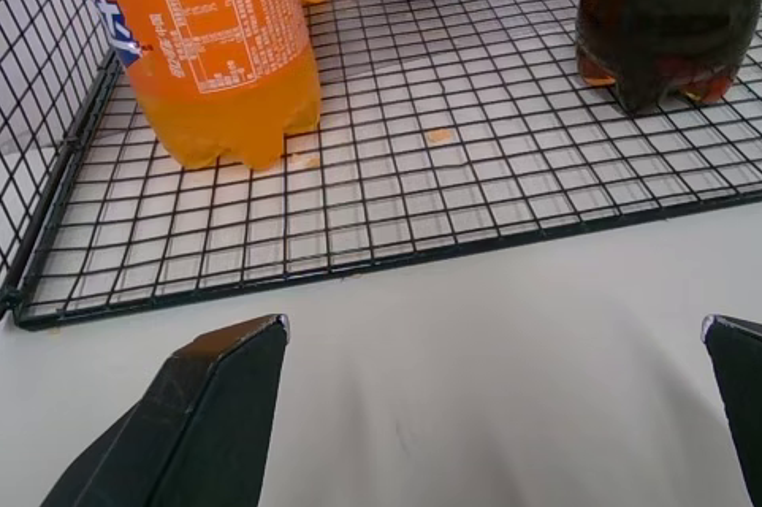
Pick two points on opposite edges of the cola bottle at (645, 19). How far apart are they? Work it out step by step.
Physical size ~ 6.2 cm
Edges: (579, 19), (756, 19)
Apparent size = 756 - 579 = 177 px
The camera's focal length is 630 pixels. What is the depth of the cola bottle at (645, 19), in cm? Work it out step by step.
Depth = focal length * physical size / apparent size = 630 * 6.2 / 177 = 22.1 cm
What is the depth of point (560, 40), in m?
0.29
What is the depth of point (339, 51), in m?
0.29
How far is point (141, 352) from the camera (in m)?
0.17
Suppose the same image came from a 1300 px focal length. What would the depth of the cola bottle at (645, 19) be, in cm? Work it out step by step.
Depth = focal length * physical size / apparent size = 1300 * 6.2 / 177 = 45.5 cm
